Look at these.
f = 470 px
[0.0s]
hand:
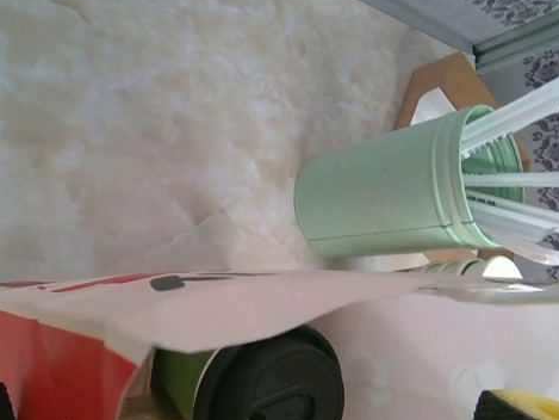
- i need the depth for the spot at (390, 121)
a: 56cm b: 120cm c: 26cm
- a
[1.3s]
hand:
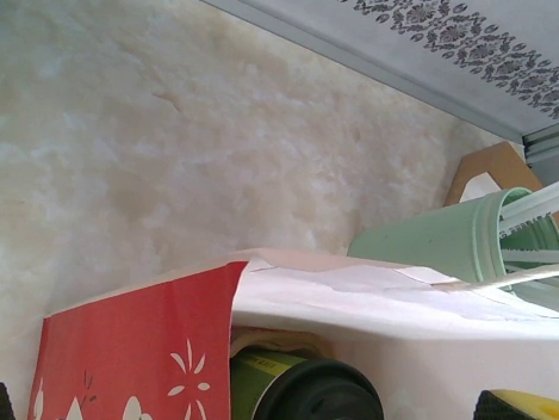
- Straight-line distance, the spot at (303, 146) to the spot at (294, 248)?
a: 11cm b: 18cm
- a
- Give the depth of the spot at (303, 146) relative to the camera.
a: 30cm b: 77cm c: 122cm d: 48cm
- d
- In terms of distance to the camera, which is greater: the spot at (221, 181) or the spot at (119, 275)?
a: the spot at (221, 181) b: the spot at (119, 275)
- a
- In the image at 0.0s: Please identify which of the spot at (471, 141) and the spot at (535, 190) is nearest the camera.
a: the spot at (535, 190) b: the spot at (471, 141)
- b
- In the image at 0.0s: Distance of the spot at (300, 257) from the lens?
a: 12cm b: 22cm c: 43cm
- c
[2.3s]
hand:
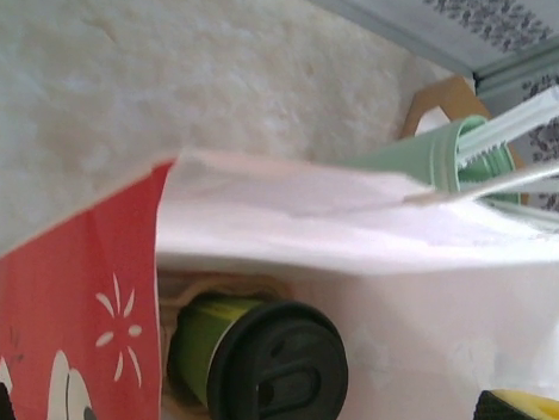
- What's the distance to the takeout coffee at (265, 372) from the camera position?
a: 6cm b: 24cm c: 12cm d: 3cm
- b
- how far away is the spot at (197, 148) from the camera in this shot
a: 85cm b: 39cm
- b
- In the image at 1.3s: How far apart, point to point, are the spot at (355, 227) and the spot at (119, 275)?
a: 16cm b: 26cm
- b
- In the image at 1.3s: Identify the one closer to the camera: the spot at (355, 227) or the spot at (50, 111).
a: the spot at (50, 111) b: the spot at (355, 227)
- a
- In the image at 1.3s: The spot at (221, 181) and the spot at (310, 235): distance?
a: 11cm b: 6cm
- a
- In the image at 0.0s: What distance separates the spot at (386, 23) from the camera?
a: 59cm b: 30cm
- a
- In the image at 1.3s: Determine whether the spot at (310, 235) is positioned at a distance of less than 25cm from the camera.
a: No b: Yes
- a
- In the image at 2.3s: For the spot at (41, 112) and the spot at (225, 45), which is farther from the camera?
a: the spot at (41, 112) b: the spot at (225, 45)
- b
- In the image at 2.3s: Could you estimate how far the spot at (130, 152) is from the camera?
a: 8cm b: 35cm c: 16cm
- b
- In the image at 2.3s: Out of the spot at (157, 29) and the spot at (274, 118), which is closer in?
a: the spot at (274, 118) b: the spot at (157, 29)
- b
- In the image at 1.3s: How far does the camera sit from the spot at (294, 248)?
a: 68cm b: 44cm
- b
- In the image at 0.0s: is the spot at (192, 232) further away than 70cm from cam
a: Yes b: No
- b
